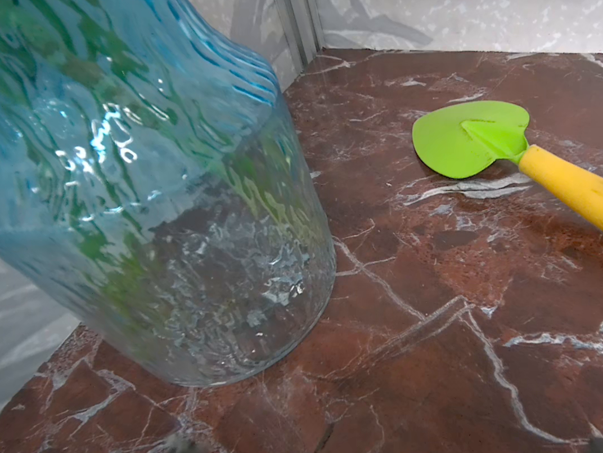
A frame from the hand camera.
> camera to the yellow handle at column 542, row 180 distance pls
In millimeters, please.
198 mm.
> camera to point column 44, row 17 distance pls
In millimeters, please.
127 mm.
> camera to point column 167, row 112 distance pls
In millimeters, please.
141 mm.
> camera to point column 14, row 78 distance pls
In millimeters, please.
130 mm.
> camera to point column 34, row 67 distance pls
In millimeters, please.
130 mm.
> camera to point column 255, row 340 distance pls
In millimeters, please.
187 mm.
> Point column 273, row 369 — depth in millimeters?
202 mm.
> Tell me how far it is between point column 167, row 112 and the yellow handle at column 542, row 180. In millimeters, please.
192 mm.
